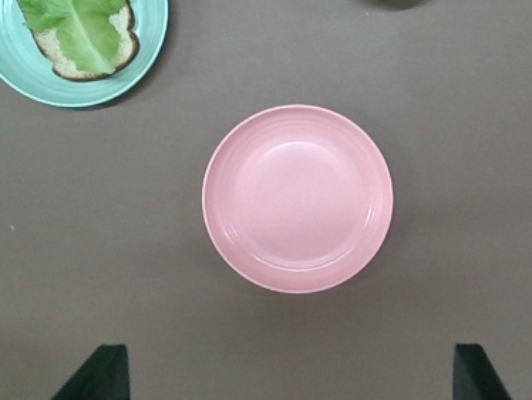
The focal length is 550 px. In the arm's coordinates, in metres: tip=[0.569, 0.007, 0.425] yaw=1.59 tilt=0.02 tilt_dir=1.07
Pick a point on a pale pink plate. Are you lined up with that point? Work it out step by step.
Pale pink plate: at (296, 198)
Going straight down, the gripper lands at: (313, 169)
Offset right in the image: about -0.018 m
Offset up in the image: about -0.031 m
Image right, in the arm's axes = (cos(yaw), sin(yaw)) = (cos(1.59), sin(1.59)) = (-0.019, 1.000)
Image up, in the arm's axes = (-sin(yaw), cos(yaw)) = (-1.000, -0.019)
Move = offset right * image right + offset up * image up = -0.018 * (-0.019, 1.000) + (-0.031) * (-1.000, -0.019) = (0.031, -0.017) m
Target = tip + move = (0.569, 0.007) + (0.031, -0.017) = (0.600, -0.010) m
Distance to move = sqrt(0.031^2 + (-0.017)^2) = 0.035 m
Lined up (within 0.02 m)? 0.035 >= 0.02, so no
